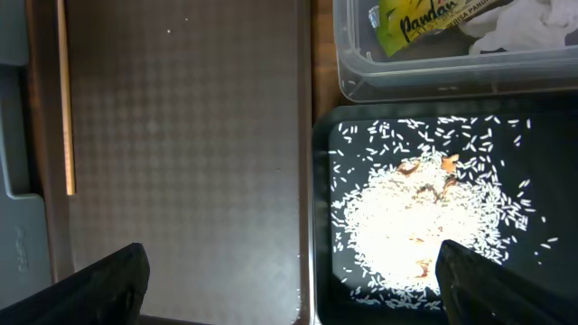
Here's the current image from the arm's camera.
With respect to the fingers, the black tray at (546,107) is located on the right.
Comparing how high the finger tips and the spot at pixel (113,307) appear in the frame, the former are higher.
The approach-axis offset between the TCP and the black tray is 14.7 cm.
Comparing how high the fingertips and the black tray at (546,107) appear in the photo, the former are lower.
